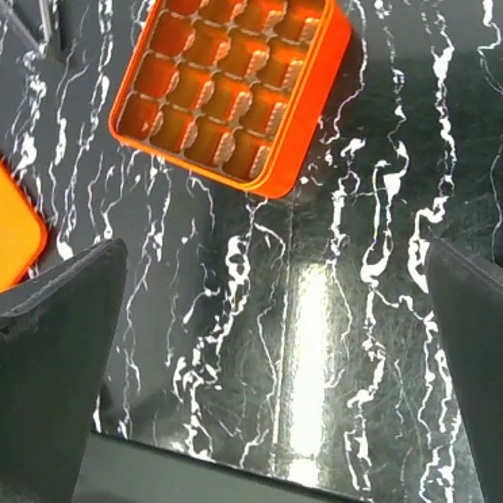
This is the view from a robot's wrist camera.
- What is the Euclidean distance from the gripper fingertips to the orange box near (264,37), in inches?
- approximately 14.2 in
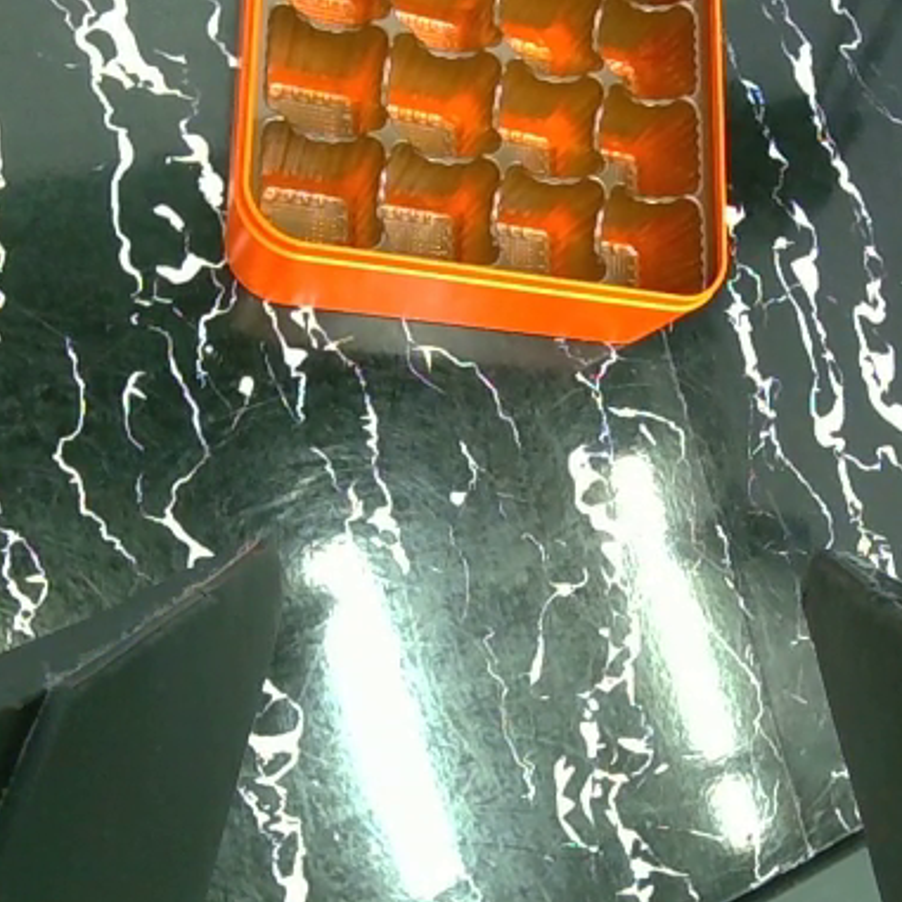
- What is the Euclidean distance from the gripper fingertips to the orange box near (481,143), in inches?
- approximately 10.0 in
